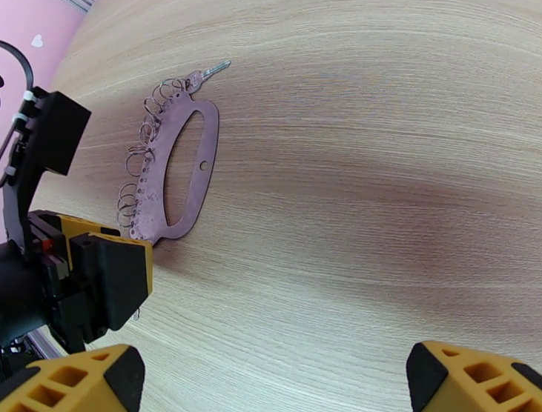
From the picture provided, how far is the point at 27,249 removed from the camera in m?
0.126

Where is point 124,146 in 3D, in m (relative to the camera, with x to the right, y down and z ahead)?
(-0.155, -0.064, 0.300)

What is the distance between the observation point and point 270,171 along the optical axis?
21.8 cm

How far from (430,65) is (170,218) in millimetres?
237

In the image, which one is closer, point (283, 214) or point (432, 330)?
point (432, 330)

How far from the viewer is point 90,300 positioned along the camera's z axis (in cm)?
15.3

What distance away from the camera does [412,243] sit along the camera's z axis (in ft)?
0.553

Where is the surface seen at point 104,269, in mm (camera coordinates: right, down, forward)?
(-95, 36, 156)

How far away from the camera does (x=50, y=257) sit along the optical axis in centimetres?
13.2

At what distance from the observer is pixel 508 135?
15.2 cm

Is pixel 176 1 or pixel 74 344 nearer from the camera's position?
pixel 74 344

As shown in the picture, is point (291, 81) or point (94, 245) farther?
point (291, 81)

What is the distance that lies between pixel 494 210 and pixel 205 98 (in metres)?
0.245

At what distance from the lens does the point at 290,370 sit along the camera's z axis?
0.592 ft

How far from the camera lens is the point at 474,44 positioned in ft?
0.561

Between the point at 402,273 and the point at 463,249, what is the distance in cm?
4.1

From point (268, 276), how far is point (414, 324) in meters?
0.099
